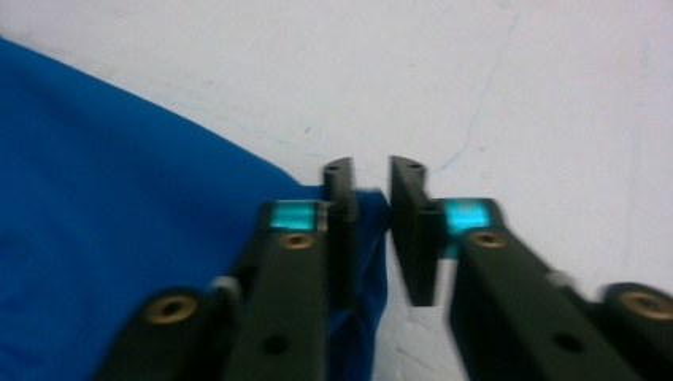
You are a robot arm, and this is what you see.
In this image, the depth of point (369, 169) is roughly 0.164 meters.
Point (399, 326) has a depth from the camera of 0.124 meters.
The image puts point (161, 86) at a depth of 0.211 meters.
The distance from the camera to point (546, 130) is 0.167 meters.
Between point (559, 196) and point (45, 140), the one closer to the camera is point (559, 196).
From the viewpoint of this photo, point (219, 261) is 0.134 meters away.
